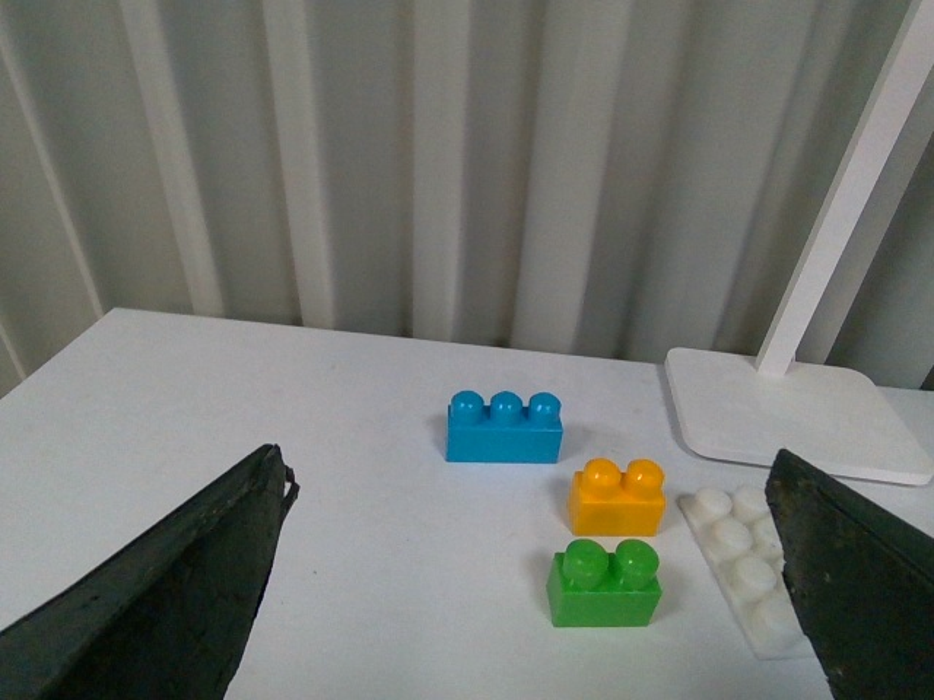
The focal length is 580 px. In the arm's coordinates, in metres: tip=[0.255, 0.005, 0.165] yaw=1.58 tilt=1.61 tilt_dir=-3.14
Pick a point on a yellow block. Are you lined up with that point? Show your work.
Yellow block: at (620, 498)
Where the gripper would land if lowered straight down: below the picture
Gap right in the picture ≈ 0.112 m
Gap up in the picture ≈ 0.248 m
Picture right, in the arm's axes = (cos(yaw), sin(yaw)) = (cos(1.58), sin(1.58)) = (-0.009, 1.000)
Picture up, in the arm's axes = (-sin(yaw), cos(yaw)) = (-1.000, -0.009)
Move = gap right × picture right + gap up × picture up = 0.112 × (-0.009, 1.000) + 0.248 × (-1.000, -0.009) = (-0.249, 0.110) m
Goal = tip + move = (0.255, 0.005) + (-0.249, 0.110) = (0.006, 0.115) m
Distance to move = √((-0.249)² + 0.110²) = 0.272 m
Lined up (within 0.02 m)? 0.272 ≥ 0.02, so no
